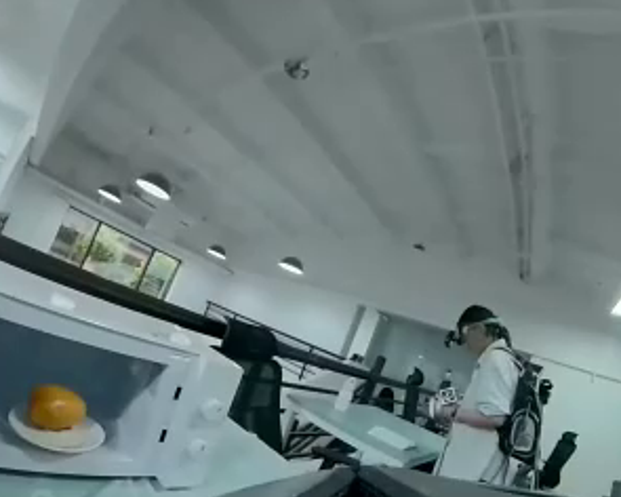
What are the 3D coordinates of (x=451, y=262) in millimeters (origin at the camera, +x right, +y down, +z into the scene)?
(2415, 176, 5172)

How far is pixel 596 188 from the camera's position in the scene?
2.511 metres

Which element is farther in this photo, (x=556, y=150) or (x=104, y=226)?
(x=104, y=226)

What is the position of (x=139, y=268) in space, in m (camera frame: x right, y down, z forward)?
(-3.268, 0.288, 5.846)

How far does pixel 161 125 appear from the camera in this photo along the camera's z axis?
15.194 feet

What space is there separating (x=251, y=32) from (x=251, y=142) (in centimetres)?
177.3

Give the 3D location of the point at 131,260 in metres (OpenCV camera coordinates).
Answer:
(-3.422, 0.120, 5.820)

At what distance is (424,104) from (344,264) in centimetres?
352.6

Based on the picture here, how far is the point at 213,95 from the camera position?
3893 millimetres

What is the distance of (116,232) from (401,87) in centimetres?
551.8

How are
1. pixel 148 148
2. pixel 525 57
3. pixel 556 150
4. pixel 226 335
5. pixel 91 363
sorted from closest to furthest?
1. pixel 91 363
2. pixel 226 335
3. pixel 525 57
4. pixel 556 150
5. pixel 148 148

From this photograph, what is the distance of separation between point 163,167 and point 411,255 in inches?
182.95

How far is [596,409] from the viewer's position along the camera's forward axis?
3.134 m

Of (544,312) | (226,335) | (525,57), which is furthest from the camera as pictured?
(544,312)

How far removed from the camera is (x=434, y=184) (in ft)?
12.795

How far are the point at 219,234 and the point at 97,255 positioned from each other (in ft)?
7.865

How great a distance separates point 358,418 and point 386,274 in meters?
4.124

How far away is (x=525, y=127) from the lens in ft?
8.033

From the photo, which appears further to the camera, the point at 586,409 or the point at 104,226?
the point at 104,226

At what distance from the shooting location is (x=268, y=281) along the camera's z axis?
6387 millimetres

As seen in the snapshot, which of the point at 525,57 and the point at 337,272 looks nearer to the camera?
the point at 525,57

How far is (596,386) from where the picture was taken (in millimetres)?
3285

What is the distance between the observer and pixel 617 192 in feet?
7.774
